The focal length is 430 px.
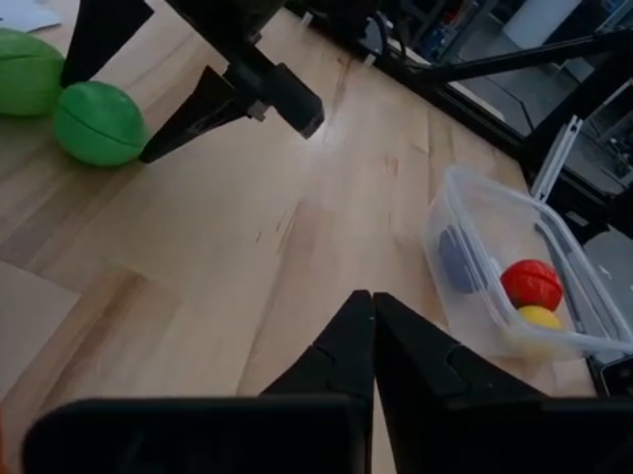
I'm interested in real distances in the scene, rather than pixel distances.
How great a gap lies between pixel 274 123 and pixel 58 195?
21.3 centimetres

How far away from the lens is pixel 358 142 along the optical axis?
1.552 ft

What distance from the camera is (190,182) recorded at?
12.18 inches

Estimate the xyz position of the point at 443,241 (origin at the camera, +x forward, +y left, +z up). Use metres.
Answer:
(0.363, -0.110, -0.004)

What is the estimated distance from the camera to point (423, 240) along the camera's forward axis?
0.405 m

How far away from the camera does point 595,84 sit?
617 mm

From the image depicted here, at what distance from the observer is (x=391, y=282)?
351 mm

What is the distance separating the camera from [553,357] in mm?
364

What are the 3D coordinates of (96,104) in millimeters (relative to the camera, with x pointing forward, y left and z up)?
(251, 127, 77)

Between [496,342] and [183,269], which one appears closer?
[183,269]

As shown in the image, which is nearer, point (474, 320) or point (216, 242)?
point (216, 242)

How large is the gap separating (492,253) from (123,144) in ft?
1.248

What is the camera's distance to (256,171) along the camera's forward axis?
35.4cm

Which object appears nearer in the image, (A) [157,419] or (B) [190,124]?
(A) [157,419]

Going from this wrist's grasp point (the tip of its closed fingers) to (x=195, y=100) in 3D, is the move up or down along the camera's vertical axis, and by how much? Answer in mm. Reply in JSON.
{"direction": "up", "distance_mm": 98}

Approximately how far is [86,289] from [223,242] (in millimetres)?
89

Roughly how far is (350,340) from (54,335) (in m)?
0.183

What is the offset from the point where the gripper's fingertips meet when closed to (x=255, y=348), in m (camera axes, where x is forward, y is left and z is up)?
(0.142, 0.050, -0.045)

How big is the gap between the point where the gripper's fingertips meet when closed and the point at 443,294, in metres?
0.273

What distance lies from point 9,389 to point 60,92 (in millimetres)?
179

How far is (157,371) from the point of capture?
0.710ft

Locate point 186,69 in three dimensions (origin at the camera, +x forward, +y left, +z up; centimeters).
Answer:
(39.7, 11.9, 15.4)

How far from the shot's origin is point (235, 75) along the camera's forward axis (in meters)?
0.234

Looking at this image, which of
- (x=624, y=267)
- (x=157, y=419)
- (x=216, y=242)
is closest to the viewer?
(x=157, y=419)

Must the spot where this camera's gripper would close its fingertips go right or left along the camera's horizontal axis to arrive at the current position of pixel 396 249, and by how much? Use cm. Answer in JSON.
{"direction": "right", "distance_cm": 5.7}

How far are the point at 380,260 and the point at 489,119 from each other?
48.8 cm

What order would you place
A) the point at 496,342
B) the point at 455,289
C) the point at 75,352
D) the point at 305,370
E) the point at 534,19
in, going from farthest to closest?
1. the point at 534,19
2. the point at 455,289
3. the point at 496,342
4. the point at 75,352
5. the point at 305,370
